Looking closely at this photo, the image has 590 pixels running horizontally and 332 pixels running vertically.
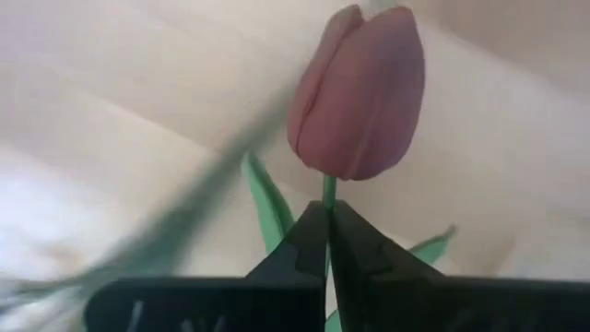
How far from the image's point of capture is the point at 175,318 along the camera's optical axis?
3.5 centimetres

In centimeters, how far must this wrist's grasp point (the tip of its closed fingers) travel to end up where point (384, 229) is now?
6.0

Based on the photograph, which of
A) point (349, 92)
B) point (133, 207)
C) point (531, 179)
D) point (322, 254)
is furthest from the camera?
point (133, 207)

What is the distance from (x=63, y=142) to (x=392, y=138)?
0.171 meters

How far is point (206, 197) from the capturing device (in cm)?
16.0

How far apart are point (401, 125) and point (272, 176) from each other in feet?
0.254

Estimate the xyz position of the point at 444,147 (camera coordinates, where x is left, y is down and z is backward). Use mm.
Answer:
(-71, -8, -142)

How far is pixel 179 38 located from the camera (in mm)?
142

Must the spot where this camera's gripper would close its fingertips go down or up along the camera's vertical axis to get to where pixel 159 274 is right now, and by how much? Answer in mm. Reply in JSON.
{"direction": "down", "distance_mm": 46}

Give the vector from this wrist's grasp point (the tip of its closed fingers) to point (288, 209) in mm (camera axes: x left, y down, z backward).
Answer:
(14, 5, -47)

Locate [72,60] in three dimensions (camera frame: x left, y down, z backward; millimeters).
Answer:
(113, -53, -150)

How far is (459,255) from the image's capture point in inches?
6.05

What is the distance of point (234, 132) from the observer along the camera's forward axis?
150 millimetres

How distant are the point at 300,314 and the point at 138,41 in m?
0.154

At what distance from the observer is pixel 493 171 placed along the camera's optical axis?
14.2 centimetres

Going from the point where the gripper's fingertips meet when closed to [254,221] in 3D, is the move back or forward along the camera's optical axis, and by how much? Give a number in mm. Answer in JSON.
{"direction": "forward", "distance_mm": 51}

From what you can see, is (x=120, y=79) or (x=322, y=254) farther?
(x=120, y=79)

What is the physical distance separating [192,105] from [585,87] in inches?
7.09

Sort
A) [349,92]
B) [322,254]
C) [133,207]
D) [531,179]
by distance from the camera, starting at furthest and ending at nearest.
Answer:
[133,207]
[531,179]
[349,92]
[322,254]

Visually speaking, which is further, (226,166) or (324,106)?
(226,166)

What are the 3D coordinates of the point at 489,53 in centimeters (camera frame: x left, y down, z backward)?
(-8.6, -4.9, -13.0)

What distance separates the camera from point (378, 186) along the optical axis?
149 millimetres

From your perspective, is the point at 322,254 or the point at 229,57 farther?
the point at 229,57

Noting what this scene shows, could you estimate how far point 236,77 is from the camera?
0.471 ft

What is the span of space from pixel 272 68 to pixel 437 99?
3.07 inches

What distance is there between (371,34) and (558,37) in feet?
0.326

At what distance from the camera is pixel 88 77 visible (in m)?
0.151
